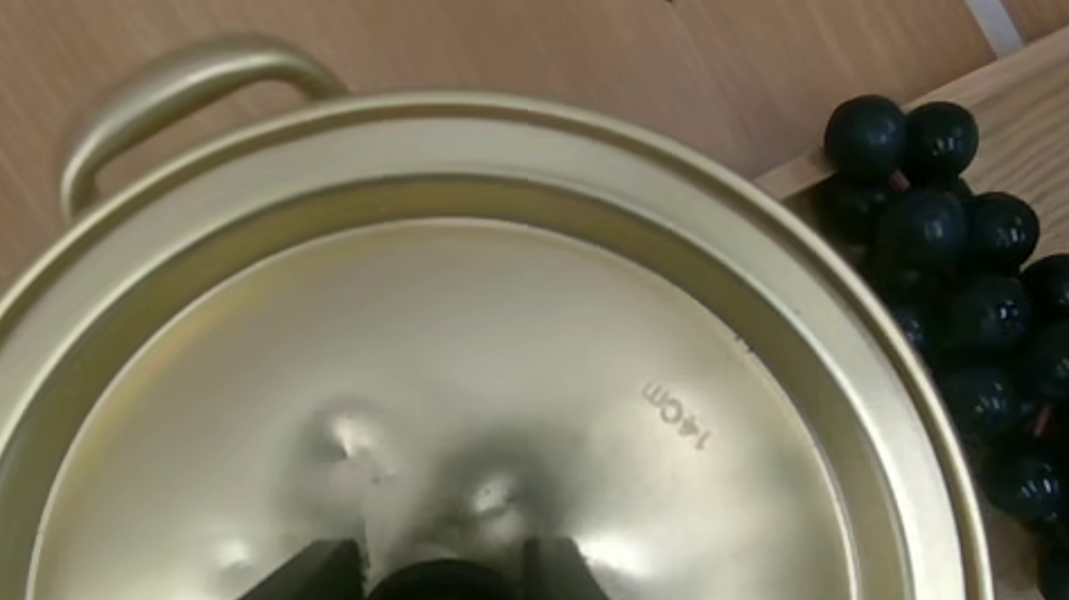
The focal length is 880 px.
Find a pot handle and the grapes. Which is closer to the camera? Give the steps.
Pot handle: pixel (192, 89), depth ≈ 13.5 cm
Grapes: pixel (1036, 384), depth ≈ 21.3 cm
Comparison: 13.5 < 21.3
Closer: pot handle
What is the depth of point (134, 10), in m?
0.23
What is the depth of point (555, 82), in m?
0.25
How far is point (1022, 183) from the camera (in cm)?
26.5
